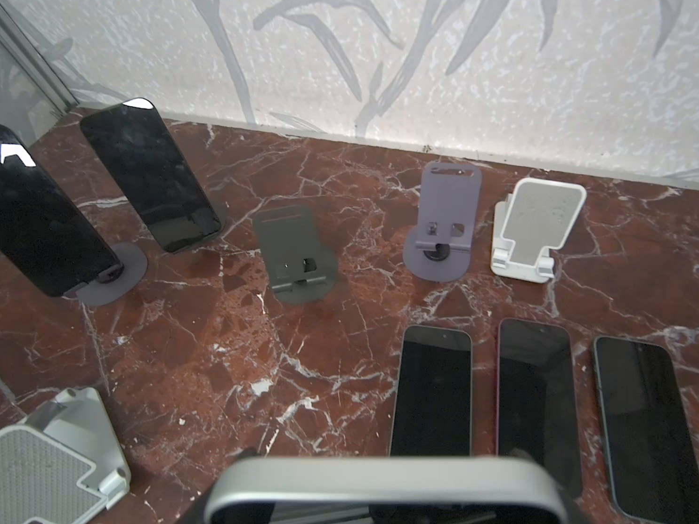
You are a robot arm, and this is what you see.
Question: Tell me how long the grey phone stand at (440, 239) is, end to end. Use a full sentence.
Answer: The overall length of the grey phone stand at (440, 239) works out to 12.7 centimeters.

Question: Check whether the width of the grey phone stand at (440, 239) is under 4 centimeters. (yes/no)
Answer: No

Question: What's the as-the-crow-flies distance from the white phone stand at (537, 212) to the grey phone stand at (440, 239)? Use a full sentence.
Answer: From the white phone stand at (537, 212) to the grey phone stand at (440, 239) it is 10.3 centimeters.

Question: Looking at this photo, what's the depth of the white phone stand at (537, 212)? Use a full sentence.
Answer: The depth of the white phone stand at (537, 212) is 32.9 centimeters.

